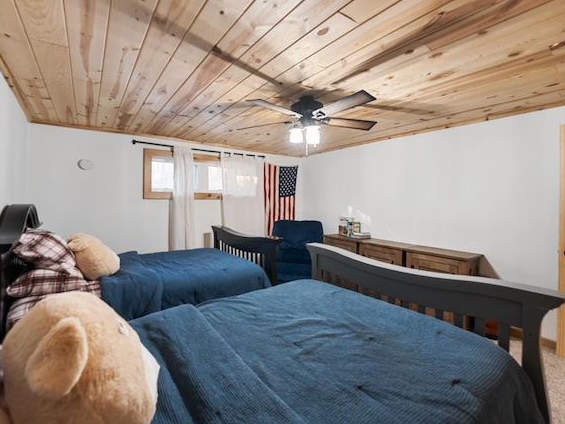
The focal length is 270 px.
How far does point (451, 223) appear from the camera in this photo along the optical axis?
3177 millimetres

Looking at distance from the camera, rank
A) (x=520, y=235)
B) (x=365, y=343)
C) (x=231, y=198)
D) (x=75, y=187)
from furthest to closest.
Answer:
(x=231, y=198) → (x=75, y=187) → (x=520, y=235) → (x=365, y=343)

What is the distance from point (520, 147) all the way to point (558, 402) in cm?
216

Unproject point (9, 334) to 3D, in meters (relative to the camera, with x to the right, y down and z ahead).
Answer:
(-0.60, 0.27, 0.61)

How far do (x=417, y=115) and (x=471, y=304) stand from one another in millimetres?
2099

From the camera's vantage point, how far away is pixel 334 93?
2.15m

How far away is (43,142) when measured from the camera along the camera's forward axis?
3087 mm

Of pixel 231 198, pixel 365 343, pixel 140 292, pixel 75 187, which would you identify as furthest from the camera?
pixel 231 198

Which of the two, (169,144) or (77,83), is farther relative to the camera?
(169,144)

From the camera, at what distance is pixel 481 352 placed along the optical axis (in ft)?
3.47

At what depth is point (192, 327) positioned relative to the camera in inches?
48.4

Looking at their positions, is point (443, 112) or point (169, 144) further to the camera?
point (169, 144)

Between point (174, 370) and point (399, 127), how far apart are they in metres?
3.31

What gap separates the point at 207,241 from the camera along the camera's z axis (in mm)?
4177

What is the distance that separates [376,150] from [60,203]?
4.08 meters

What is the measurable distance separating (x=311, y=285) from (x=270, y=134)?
2.23 m

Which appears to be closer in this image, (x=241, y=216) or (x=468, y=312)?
(x=468, y=312)

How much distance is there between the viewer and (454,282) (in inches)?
54.1

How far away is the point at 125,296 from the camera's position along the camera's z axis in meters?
1.89

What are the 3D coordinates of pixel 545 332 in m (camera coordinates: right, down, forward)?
(2.47, 1.13, 2.54)

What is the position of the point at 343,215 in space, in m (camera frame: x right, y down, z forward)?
(0.99, 0.06, 4.41)

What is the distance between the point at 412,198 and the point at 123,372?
3.58 meters

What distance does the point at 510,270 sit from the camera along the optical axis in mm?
2751
